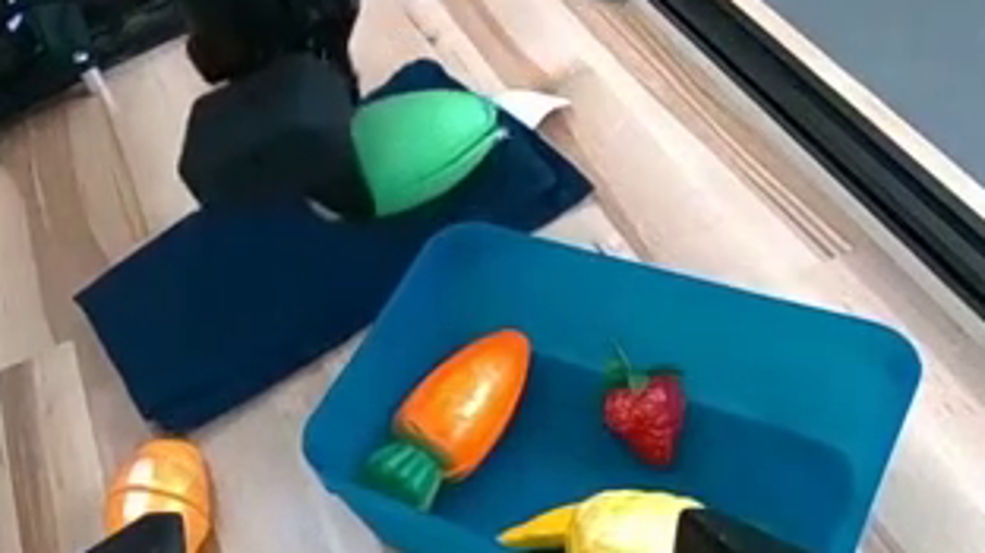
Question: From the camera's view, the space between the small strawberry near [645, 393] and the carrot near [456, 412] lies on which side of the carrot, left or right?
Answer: right

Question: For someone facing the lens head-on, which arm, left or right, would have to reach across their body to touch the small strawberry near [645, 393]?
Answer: right

